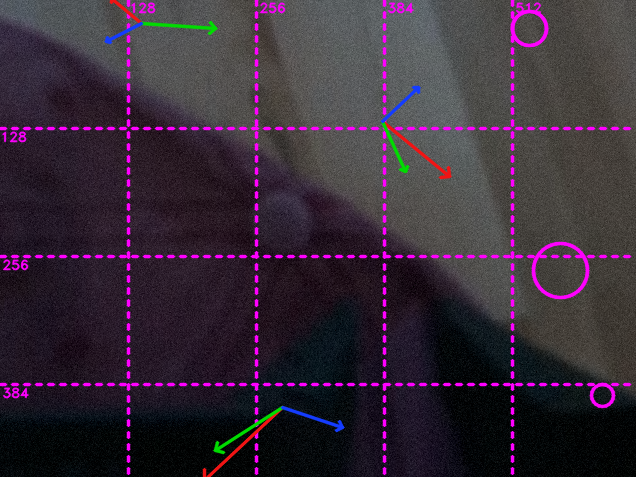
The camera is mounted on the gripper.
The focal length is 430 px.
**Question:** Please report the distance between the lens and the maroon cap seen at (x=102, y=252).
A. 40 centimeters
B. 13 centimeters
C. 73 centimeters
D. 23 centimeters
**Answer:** B. 13 centimeters

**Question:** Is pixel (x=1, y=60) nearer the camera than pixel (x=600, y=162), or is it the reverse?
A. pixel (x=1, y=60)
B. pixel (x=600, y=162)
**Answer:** B. pixel (x=600, y=162)

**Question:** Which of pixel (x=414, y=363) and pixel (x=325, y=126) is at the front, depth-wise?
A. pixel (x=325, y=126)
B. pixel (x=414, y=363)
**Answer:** B. pixel (x=414, y=363)

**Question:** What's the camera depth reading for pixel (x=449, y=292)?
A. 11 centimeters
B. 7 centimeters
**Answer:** A. 11 centimeters

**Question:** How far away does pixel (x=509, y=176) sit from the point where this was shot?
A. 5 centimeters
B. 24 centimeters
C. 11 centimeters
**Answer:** C. 11 centimeters

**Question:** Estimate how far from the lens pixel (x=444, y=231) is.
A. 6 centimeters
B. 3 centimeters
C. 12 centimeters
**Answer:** C. 12 centimeters

